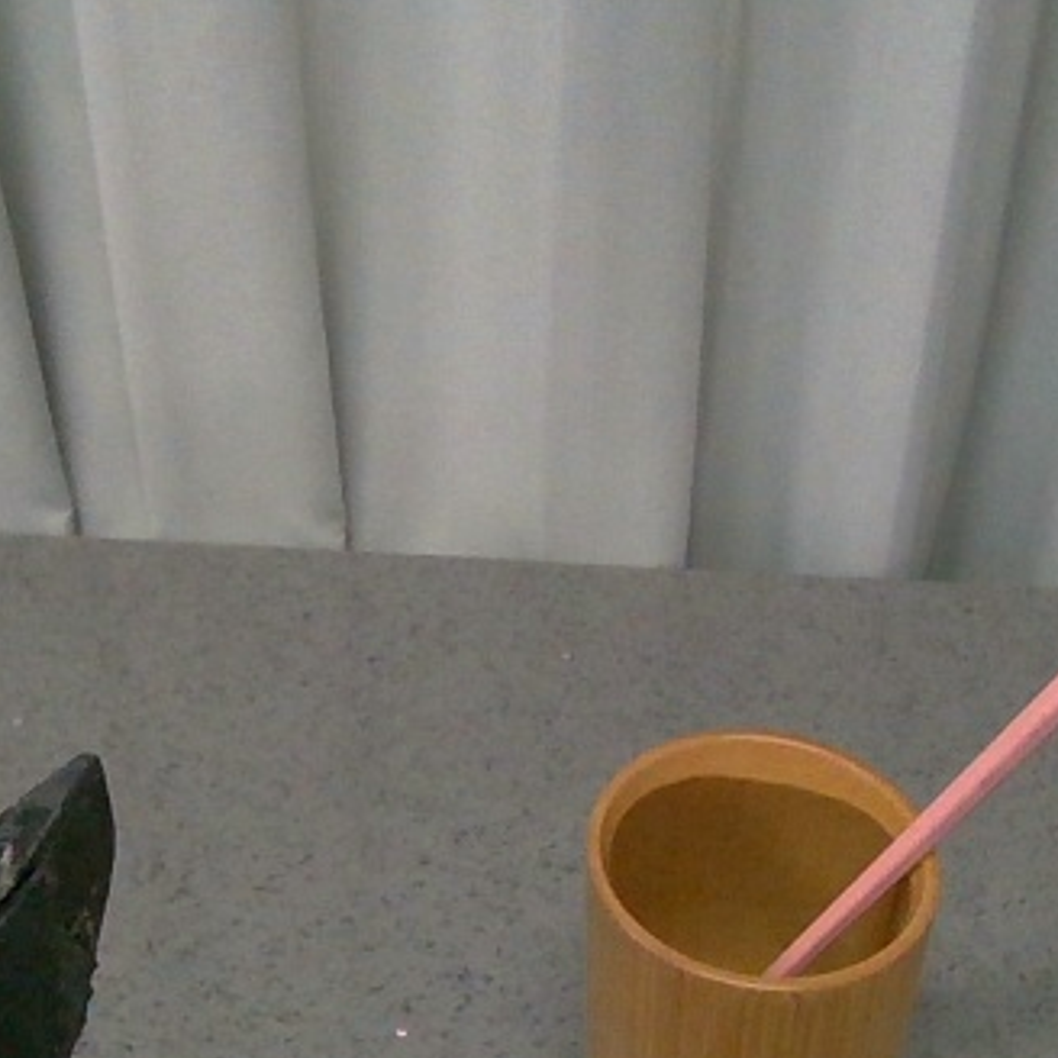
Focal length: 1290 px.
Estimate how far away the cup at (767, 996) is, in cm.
30.2
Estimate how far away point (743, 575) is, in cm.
63.6
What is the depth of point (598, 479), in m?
0.618
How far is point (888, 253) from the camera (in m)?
0.566
